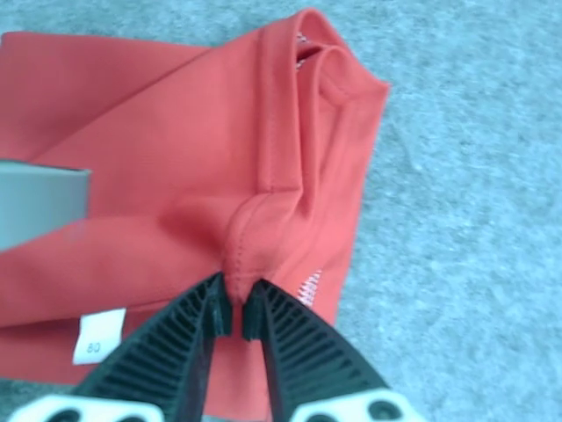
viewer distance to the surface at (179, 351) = 9.2 centimetres.
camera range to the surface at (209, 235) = 14.2 centimetres.
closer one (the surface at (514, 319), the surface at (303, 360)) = The surface at (303, 360).
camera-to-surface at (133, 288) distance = 13.9 centimetres.
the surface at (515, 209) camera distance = 18.3 centimetres.
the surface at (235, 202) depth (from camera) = 14.5 centimetres.
